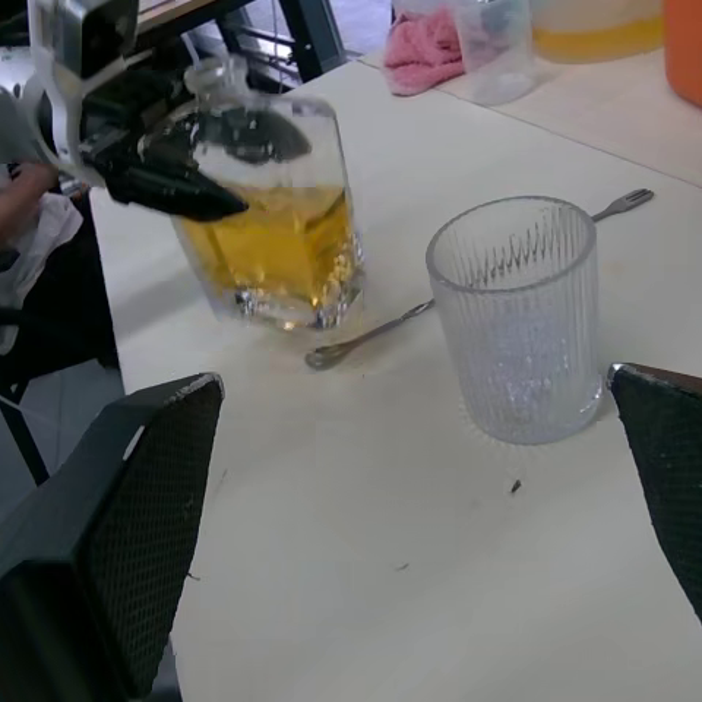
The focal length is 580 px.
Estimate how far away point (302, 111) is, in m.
0.292
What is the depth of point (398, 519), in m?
0.260
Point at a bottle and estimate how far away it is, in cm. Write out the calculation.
Position in the image: (266, 277)
Edges: (225, 60), (273, 323)
Size in pixels = √((273 − 225)² + (323 − 60)²) = 267 px
Physical size ≈ 14.7 cm
Depth = focal length × physical size / size in pixels = 580 × 14.7 / 267 = 31.9 cm
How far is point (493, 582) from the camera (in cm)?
22.8
